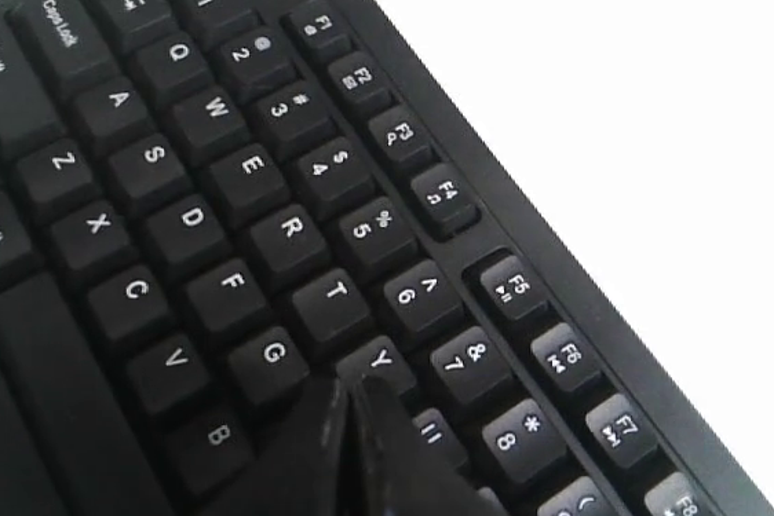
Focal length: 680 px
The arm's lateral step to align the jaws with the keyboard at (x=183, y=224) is 37 millimetres to the left.
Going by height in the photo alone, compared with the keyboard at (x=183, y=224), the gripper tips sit lower.
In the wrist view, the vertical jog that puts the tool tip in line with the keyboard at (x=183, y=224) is 29 millimetres up.
